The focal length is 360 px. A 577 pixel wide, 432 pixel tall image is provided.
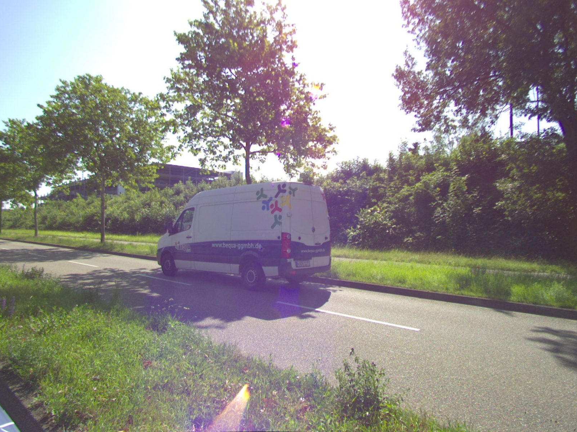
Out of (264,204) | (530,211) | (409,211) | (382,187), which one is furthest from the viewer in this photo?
(382,187)

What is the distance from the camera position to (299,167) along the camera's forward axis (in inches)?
680

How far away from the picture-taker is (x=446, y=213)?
834 inches

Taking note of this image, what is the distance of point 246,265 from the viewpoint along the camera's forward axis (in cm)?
878

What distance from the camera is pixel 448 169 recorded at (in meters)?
25.5

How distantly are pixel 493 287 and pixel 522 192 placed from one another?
10429mm

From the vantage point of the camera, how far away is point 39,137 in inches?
828

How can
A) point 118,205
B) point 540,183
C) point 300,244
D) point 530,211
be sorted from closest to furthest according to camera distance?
point 300,244 < point 540,183 < point 530,211 < point 118,205

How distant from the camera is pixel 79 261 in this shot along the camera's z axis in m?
15.3

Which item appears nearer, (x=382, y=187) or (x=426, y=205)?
(x=426, y=205)

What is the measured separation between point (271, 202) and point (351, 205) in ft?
6.31

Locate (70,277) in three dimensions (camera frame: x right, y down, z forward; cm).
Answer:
(-664, 181, 1053)

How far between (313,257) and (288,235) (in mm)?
814

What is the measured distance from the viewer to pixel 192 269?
1031cm

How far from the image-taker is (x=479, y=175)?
22972 mm

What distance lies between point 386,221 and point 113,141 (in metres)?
18.0

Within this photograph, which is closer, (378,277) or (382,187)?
(378,277)

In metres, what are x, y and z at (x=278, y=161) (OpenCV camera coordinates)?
(-0.48, -2.52, 17.19)

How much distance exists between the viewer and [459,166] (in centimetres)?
2503

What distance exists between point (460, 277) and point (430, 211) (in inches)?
520

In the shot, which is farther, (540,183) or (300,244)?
(540,183)

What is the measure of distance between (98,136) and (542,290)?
83.0ft

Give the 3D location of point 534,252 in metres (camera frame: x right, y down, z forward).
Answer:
(11.24, 1.63, 17.37)
